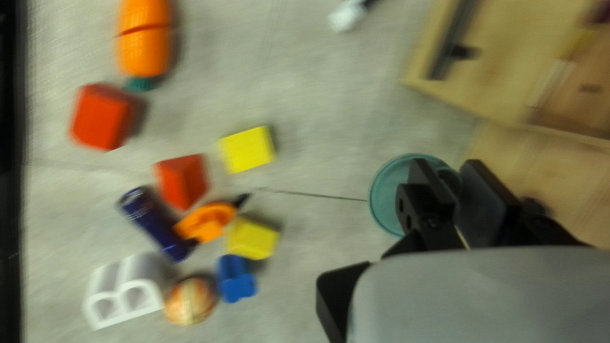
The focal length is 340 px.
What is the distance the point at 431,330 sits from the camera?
2.55 inches

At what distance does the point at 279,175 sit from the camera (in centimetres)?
36.6

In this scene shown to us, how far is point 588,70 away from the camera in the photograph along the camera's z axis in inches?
13.88

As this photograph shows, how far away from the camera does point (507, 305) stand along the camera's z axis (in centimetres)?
6.7

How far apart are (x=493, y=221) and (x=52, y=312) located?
430 millimetres

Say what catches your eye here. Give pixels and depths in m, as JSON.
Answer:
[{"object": "dark blue cylinder", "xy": [153, 222], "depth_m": 0.321}, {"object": "orange carrot", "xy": [145, 38], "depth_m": 0.240}, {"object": "patterned ball", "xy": [191, 301], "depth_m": 0.361}]

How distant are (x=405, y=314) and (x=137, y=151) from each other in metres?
0.300

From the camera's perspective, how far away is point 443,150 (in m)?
0.422

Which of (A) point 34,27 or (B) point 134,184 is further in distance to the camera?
(B) point 134,184

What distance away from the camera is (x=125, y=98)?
10.45 inches

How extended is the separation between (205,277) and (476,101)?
1.104ft

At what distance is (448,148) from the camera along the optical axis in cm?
42.3

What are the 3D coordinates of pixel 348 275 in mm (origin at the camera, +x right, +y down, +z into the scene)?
(13, 31, 104)

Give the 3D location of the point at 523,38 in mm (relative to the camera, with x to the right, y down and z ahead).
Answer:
(150, -93, 234)

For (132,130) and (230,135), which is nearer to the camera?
(132,130)

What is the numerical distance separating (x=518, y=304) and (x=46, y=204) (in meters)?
0.365

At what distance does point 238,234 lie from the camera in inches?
14.06

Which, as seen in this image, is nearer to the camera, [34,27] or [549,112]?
[34,27]
